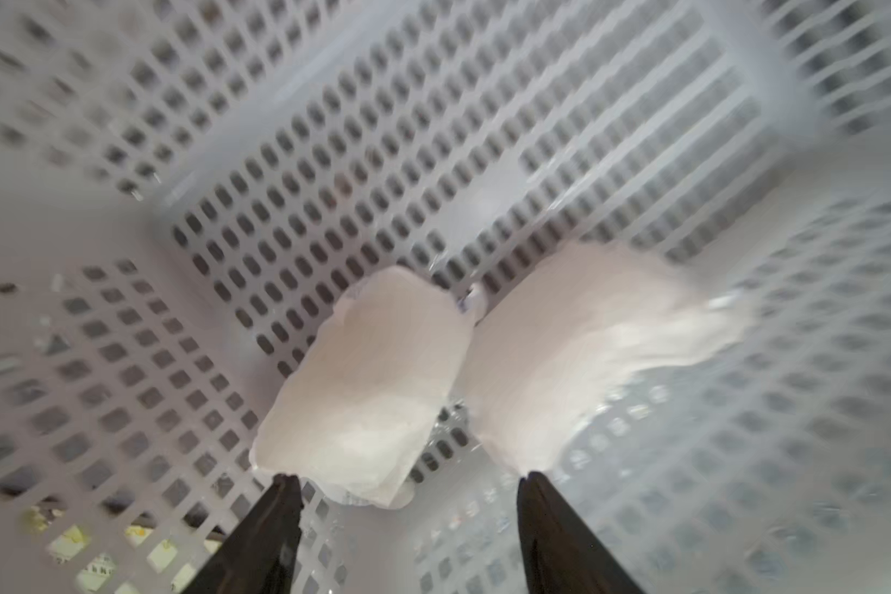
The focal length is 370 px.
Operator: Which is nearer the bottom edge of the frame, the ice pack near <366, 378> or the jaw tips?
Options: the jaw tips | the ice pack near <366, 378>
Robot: the jaw tips
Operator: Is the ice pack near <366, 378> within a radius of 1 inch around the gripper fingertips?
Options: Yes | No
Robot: No
